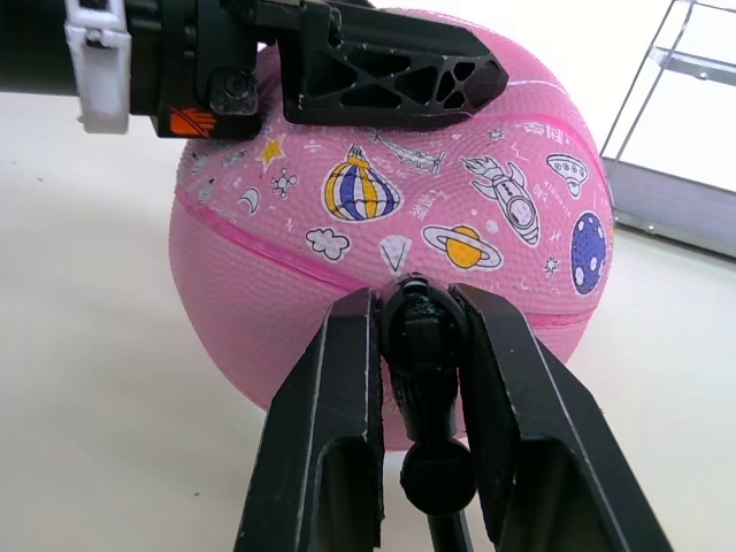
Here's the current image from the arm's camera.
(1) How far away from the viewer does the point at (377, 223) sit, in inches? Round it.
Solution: 5 in.
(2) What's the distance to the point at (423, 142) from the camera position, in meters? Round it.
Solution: 0.13 m.
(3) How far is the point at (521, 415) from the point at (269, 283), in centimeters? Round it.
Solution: 8 cm.
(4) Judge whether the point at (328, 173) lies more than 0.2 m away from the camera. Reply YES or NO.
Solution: NO.
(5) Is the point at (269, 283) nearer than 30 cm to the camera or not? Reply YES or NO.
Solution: YES.
